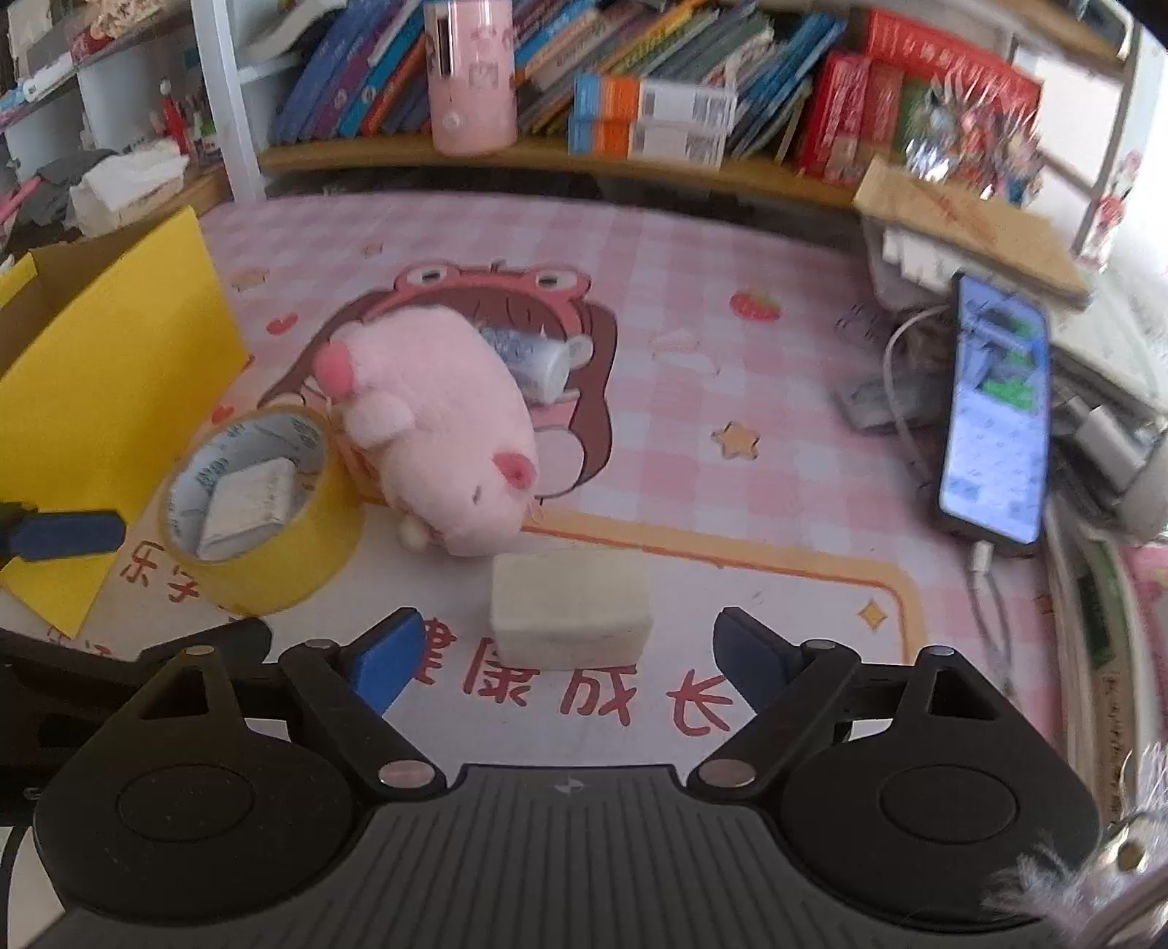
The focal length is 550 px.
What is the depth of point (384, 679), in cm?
10.2
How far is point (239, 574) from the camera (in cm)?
18.1
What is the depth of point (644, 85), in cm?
37.8
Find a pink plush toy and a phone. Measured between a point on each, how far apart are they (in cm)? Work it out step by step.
Pink plush toy: pixel (428, 396), depth ≈ 19.7 cm
Phone: pixel (991, 492), depth ≈ 21.9 cm
Offset in the image plane ≈ 27.4 cm
Depth offset = 21.9 − 19.7 = 2.2 cm
Total distance = √(offset in the image plane² + depth offset²) = √(27.4² + 2.2²) = 27.5 cm
